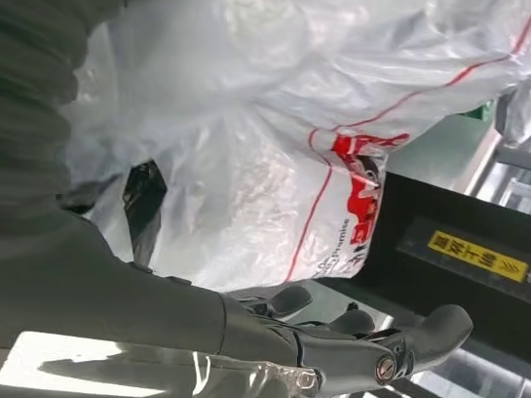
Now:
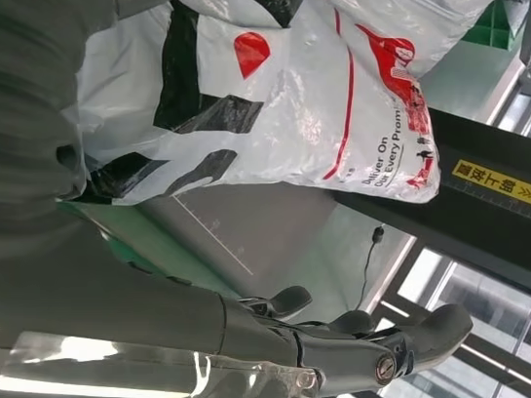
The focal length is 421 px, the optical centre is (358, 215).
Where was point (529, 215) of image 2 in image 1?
[513, 292]
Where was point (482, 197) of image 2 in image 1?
[461, 272]
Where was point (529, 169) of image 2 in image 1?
[509, 241]
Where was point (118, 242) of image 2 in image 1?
hidden
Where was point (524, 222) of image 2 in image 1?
[507, 300]
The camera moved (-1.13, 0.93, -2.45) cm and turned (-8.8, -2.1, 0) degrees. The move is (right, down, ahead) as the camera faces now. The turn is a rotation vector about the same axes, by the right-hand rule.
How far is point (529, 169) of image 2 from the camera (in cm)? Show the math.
Same point in image 1: (509, 241)
Lens distortion: small
Corrected for the turn = (509, 241) rotated by (8.8, 2.1, 0) degrees = (527, 176)
Shift in y = 176 - 169 = 7 px, too small to triangulate
Depth: about 34.9 cm
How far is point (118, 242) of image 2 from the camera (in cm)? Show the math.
Same point in image 1: hidden, so can't triangulate
Depth: about 24.7 cm
